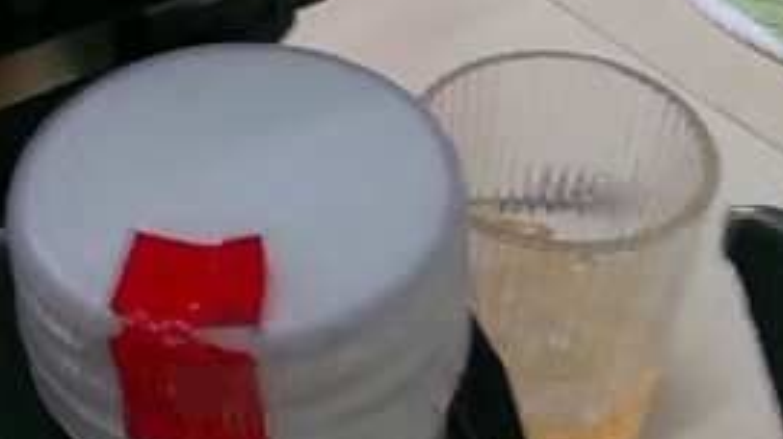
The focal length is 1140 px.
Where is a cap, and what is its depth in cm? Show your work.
Pixel: (241, 218)
Edges: (18, 288), (466, 269)
Size in the image = √((466 − 18)² + (288 − 269)²) = 448 px
Physical size ≈ 3.6 cm
Distance = focal length × physical size ÷ size in the image = 1140 × 3.6 ÷ 448 = 9.2 cm
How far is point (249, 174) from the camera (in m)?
0.093
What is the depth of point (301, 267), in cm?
8.5
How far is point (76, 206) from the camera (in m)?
0.092
